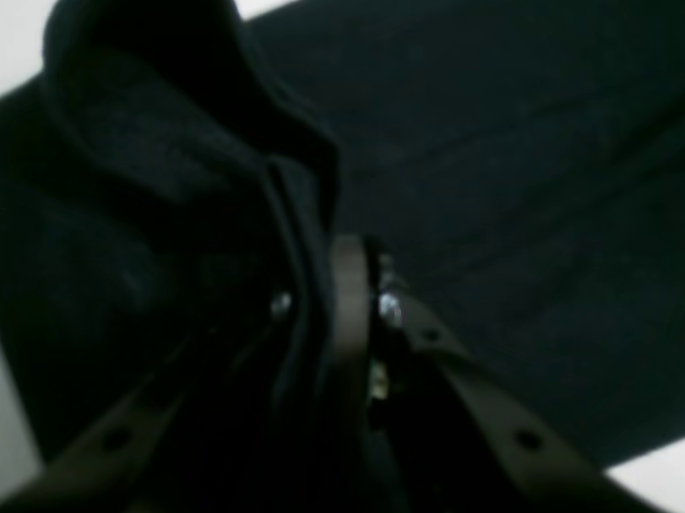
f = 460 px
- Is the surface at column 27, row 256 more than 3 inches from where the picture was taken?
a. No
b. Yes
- b
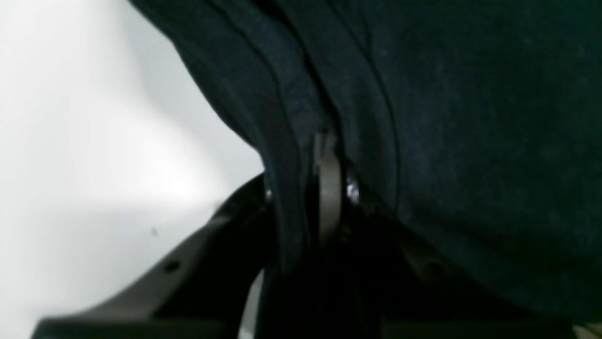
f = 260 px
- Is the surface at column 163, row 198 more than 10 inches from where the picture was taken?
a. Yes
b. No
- b
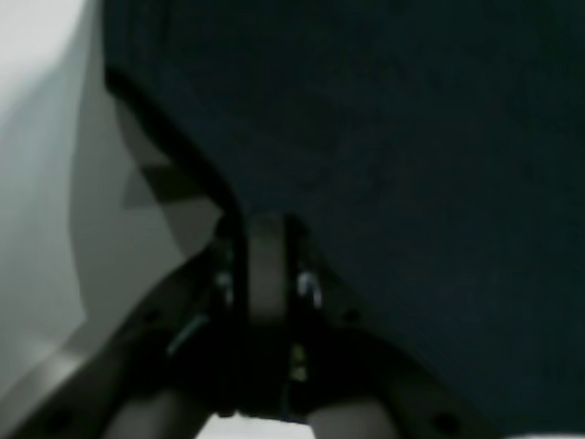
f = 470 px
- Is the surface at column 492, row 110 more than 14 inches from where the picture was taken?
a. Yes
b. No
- b
